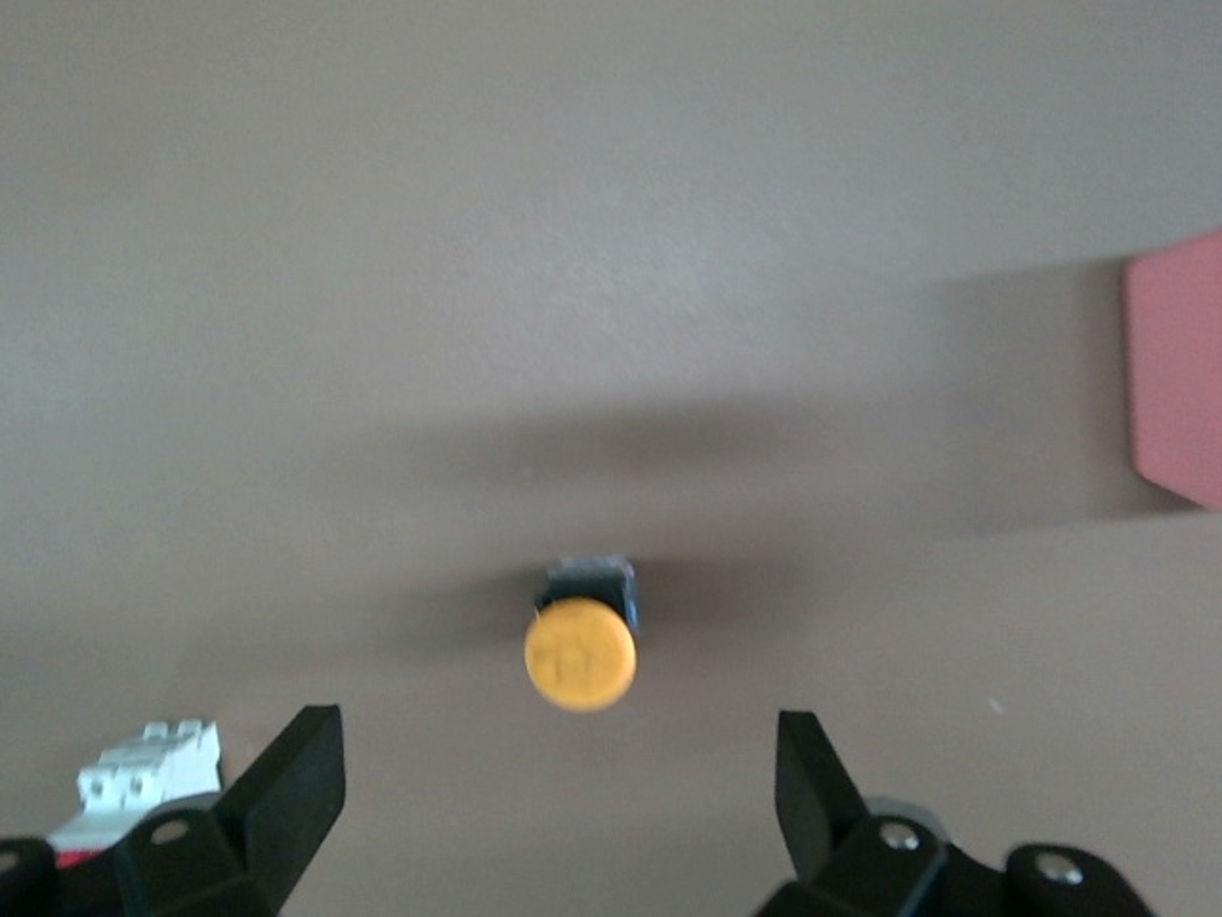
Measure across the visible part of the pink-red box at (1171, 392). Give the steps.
True span ≈ 9.6 cm
Endpoints: (1171, 247), (1171, 491)
Span in the image = 491 - 247 = 244 px
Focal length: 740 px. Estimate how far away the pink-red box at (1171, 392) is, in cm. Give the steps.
Depth = focal length * true span / span in the image = 740 * 9.6 / 244 = 29.1 cm
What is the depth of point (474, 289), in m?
0.322
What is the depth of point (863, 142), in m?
0.305
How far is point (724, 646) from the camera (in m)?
0.340
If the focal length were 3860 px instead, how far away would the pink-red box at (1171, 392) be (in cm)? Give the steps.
Depth = focal length * true span / span in the image = 3860 * 9.6 / 244 = 151.9 cm
